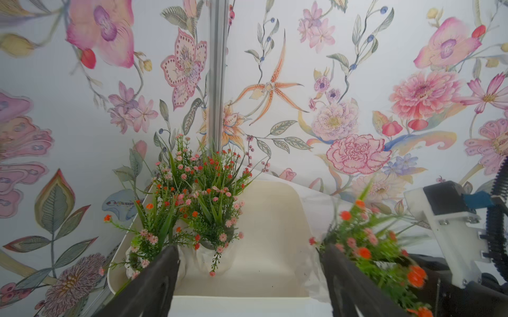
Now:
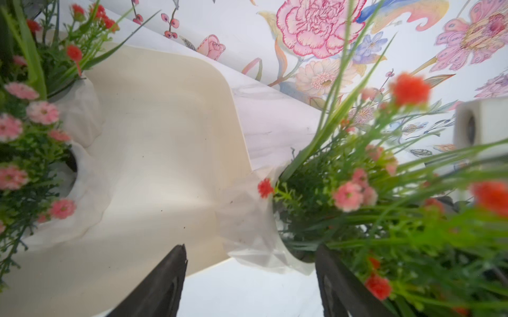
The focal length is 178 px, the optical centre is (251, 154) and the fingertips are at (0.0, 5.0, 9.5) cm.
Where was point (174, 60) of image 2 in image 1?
[268, 184]
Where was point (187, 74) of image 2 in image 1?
[274, 190]
